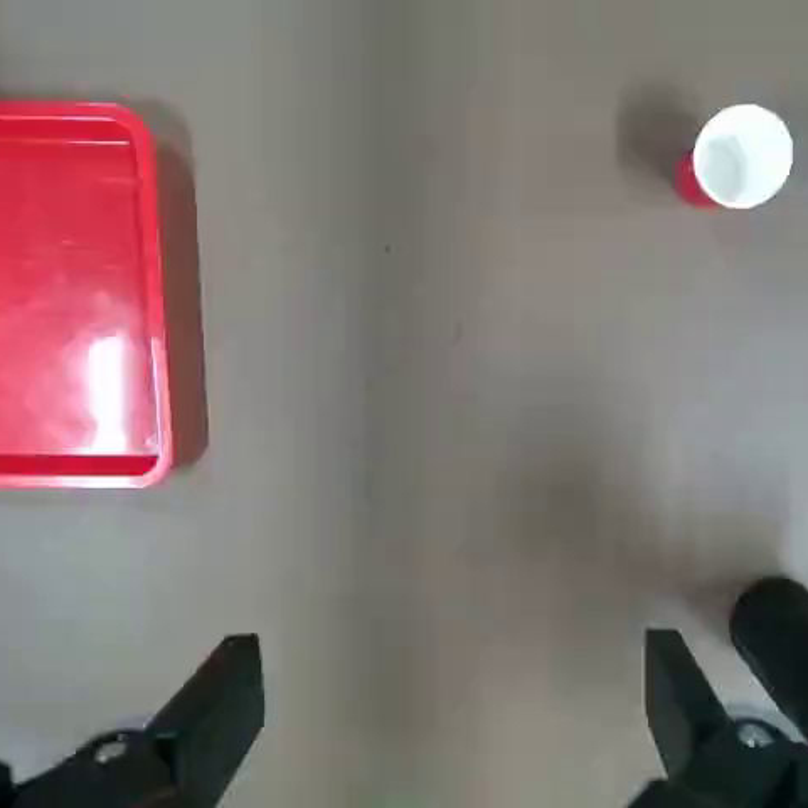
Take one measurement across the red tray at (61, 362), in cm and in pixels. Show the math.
Actual size ≈ 32.8 cm
Edges: (63, 103), (63, 485)
Size in the image = 485 − 103 = 382 px
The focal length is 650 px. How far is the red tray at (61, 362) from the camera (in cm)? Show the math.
Distance from the camera = focal length × actual size ÷ size in the image = 650 × 32.8 ÷ 382 = 55.8 cm
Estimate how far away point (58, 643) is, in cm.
64.5
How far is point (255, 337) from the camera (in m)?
0.598
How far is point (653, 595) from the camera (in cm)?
64.4
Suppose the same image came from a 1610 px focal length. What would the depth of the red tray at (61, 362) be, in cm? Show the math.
Distance from the camera = focal length × actual size ÷ size in the image = 1610 × 32.8 ÷ 382 = 138.2 cm
